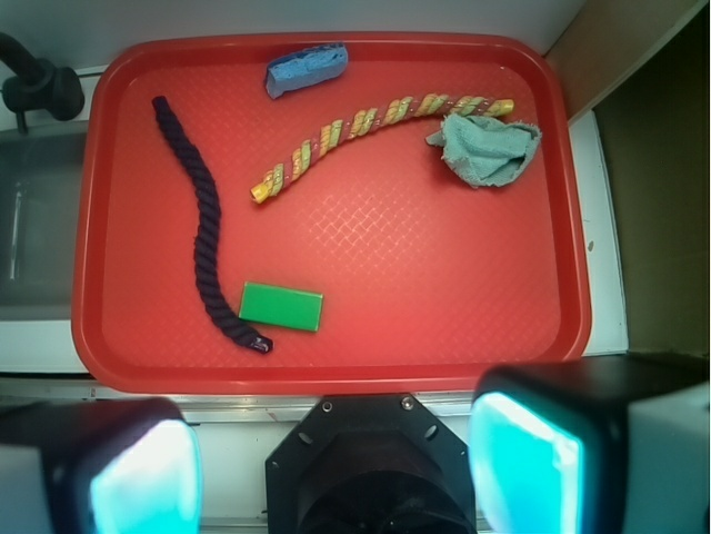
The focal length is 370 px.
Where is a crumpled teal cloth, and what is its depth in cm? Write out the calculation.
Position in the image: (483, 150)
Opposite edges: (428, 142), (530, 161)
Apparent size = √((530 - 428)² + (161 - 142)²) = 104 px
Real size ≈ 8.3 cm
Depth = focal length × real size / apparent size = 370 × 8.3 / 104 = 29.5 cm
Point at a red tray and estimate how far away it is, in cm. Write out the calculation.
Position in the image: (334, 356)
Opposite edges: (80, 214), (579, 214)
Apparent size = 579 - 80 = 499 px
Real size ≈ 41.1 cm
Depth = focal length × real size / apparent size = 370 × 41.1 / 499 = 30.5 cm
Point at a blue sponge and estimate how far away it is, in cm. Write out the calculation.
Position in the image: (306, 69)
Opposite edges: (266, 82), (348, 54)
Apparent size = √((348 - 266)² + (82 - 54)²) = 87 px
Real size ≈ 7.3 cm
Depth = focal length × real size / apparent size = 370 × 7.3 / 87 = 31.0 cm
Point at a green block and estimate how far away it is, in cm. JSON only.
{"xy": [280, 306], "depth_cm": 28.4}
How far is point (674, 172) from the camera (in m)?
0.258
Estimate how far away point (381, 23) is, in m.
0.308
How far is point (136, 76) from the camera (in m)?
0.316
